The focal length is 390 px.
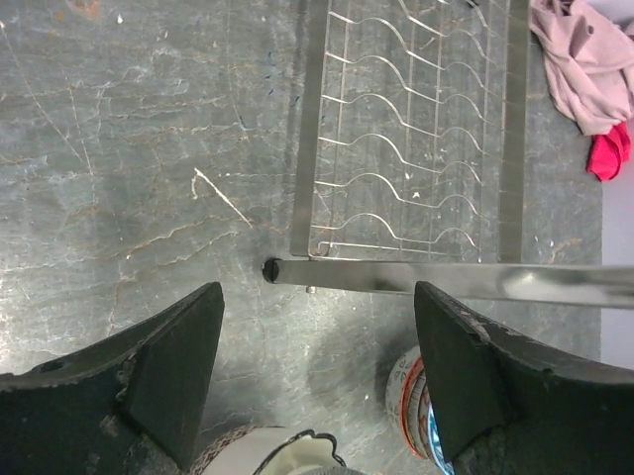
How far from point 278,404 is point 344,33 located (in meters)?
0.376

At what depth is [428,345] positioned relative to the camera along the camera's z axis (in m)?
0.126

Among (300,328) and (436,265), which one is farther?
(300,328)

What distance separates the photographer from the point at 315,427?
0.372m

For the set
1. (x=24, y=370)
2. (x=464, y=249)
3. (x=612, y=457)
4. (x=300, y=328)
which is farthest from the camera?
(x=464, y=249)

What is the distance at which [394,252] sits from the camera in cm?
43.4

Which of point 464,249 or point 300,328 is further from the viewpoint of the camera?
point 464,249

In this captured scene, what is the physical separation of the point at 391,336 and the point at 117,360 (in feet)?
1.253

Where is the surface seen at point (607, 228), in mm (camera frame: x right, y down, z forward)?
(552, -17, 740)

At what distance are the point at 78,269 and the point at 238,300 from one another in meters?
0.122

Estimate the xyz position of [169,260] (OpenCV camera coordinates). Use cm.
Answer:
(-12.1, 1.9, 30.4)

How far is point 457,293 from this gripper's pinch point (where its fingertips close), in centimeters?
10.2

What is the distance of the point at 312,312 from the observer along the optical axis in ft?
1.227

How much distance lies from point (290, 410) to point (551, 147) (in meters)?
0.575

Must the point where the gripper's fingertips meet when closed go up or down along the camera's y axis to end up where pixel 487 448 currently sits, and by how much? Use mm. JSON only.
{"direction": "down", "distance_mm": 27}

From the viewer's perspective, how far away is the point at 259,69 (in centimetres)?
34.9

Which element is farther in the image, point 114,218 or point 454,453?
point 114,218

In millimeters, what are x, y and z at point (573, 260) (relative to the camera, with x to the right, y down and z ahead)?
(430, 41, 659)

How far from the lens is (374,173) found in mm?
421

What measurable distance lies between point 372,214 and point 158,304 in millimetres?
231

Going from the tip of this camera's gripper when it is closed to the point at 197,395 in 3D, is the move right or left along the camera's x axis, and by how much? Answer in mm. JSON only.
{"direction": "left", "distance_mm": 35}

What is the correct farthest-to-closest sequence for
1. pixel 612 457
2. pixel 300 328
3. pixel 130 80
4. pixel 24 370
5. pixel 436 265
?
pixel 300 328, pixel 130 80, pixel 24 370, pixel 436 265, pixel 612 457

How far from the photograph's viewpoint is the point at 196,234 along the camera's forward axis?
316 mm

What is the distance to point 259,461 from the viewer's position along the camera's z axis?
221 mm

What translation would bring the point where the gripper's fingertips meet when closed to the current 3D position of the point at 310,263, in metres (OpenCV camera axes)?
(-0.007, 0.001, 0.143)

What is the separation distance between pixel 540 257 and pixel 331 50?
450 mm

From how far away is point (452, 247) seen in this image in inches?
19.17
